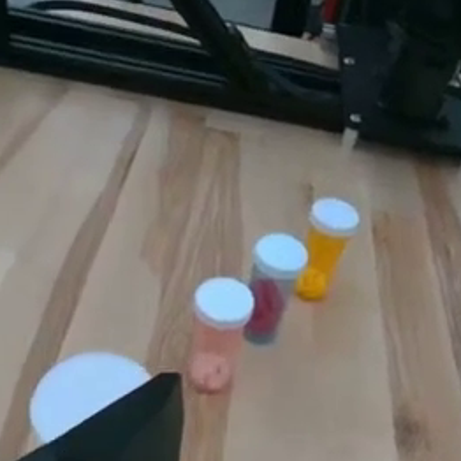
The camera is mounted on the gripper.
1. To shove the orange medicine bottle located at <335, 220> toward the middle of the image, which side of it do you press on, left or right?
Right.
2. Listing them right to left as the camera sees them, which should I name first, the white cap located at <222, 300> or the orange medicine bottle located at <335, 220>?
The orange medicine bottle.
